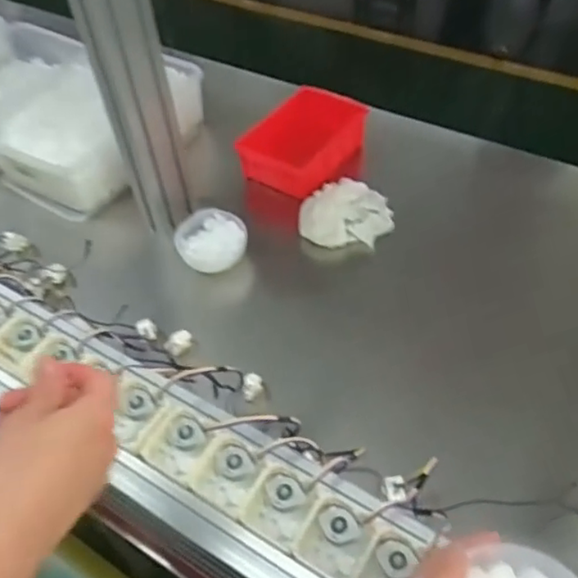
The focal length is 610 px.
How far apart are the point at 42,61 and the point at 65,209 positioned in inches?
17.90

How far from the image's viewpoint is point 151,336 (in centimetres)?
76.7

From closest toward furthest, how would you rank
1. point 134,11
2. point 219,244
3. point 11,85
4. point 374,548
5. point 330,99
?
1. point 374,548
2. point 134,11
3. point 219,244
4. point 330,99
5. point 11,85

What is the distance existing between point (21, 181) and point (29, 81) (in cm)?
27.0

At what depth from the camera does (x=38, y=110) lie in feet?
3.321

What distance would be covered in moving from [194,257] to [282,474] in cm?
40.5

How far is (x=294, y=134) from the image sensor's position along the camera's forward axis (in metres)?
0.964

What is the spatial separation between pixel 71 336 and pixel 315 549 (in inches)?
12.30

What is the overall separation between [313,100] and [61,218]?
1.417ft

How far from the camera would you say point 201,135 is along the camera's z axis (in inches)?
43.49

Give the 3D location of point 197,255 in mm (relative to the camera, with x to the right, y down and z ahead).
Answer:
(-125, -47, 841)

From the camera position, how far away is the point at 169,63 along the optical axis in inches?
41.40

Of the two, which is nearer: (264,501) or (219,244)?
(264,501)

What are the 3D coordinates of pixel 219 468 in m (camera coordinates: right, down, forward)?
(-0.057, 0.149, 0.513)

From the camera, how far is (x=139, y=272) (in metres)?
0.957

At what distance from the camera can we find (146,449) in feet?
1.724

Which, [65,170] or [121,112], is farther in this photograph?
[65,170]

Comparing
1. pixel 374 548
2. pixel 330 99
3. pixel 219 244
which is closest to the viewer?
pixel 374 548

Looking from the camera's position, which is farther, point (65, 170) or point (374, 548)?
point (65, 170)

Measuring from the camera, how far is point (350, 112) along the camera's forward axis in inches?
38.43

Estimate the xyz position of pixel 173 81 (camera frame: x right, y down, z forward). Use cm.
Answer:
(-20.2, -36.2, 106.1)

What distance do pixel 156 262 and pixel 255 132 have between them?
10.22 inches

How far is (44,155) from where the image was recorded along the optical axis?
93.4 centimetres
